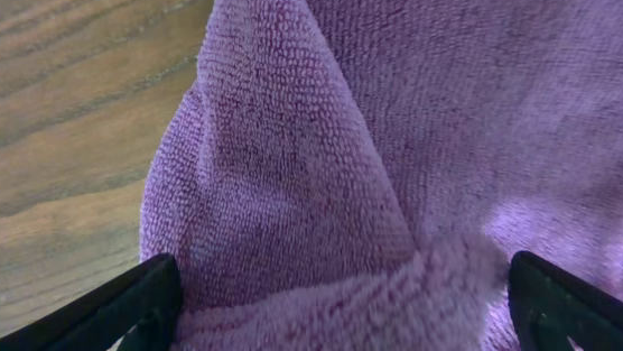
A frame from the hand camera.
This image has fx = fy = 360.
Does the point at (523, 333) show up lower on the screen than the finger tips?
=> Yes.
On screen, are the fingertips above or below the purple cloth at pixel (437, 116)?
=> Below.
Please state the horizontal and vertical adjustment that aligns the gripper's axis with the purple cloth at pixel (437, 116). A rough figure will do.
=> 3 cm to the right, 3 cm up.
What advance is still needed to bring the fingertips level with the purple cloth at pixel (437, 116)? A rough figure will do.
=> 3 cm.
